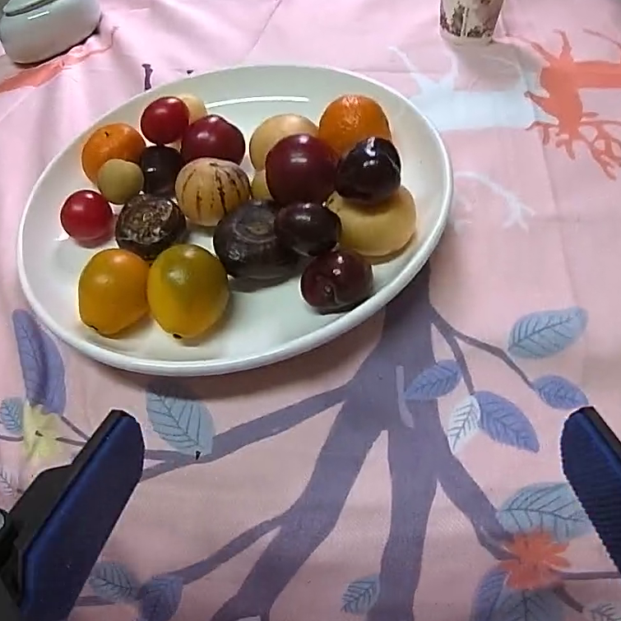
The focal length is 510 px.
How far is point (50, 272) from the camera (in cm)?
24.6
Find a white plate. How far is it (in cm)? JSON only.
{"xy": [268, 325], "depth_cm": 23.7}
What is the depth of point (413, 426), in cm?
20.7
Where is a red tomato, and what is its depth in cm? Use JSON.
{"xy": [85, 214], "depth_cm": 26.2}
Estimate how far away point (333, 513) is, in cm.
18.5
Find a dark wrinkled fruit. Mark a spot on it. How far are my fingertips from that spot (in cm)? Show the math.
Where the fingertips would meet: pixel (359, 410), depth ≈ 12.9 cm
Dark wrinkled fruit: pixel (309, 229), depth ≈ 22.7 cm
Ahead = object depth - fingertip depth = 22.7 - 12.9 = 9.8 cm
Right of the fingertips ≈ -2.2 cm
Down from the fingertips ≈ -5.5 cm
Straight-line distance = √(ahead² + right² + down²) = √(9.8² + (-2.2)² + (-5.5)²) = 11.5 cm
